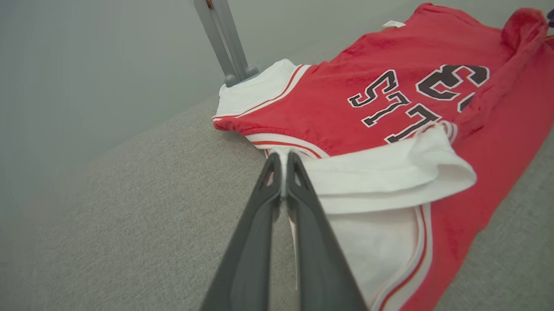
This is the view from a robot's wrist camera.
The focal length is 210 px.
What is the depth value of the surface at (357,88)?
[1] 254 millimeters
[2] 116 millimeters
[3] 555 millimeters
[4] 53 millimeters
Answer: 1
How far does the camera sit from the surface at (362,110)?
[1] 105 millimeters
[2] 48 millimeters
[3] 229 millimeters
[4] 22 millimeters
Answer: 3
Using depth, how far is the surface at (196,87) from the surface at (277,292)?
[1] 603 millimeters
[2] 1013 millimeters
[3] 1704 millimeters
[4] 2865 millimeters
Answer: 1
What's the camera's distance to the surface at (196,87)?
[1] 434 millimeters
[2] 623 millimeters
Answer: 2
